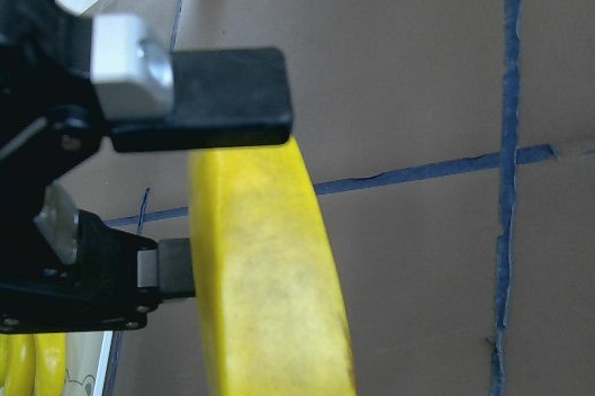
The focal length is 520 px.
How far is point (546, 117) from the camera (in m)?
0.302
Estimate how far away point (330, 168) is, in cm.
41.2
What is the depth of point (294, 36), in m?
0.480
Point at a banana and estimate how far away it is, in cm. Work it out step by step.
Pixel: (273, 318)
Edge pixels: (203, 346), (347, 330)
Size in pixels = √((347 − 203)² + (346 − 330)²) = 145 px
Physical size ≈ 3.3 cm
Distance = focal length × physical size / size in pixels = 520 × 3.3 / 145 = 11.8 cm
